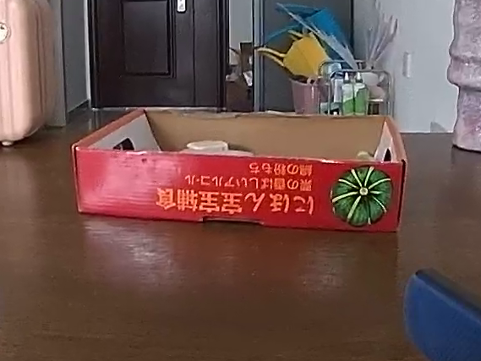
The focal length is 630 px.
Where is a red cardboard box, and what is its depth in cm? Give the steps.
Location: (302, 172)
Edges: (75, 164), (404, 175)
Span in the image = sqrt((404 - 75)^2 + (175 - 164)^2) = 329 px
Real span ≈ 32.0 cm
Depth = focal length * real span / span in the image = 630 * 32.0 / 329 = 61.3 cm
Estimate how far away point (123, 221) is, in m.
0.62
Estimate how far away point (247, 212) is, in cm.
60.0
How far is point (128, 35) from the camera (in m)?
5.26
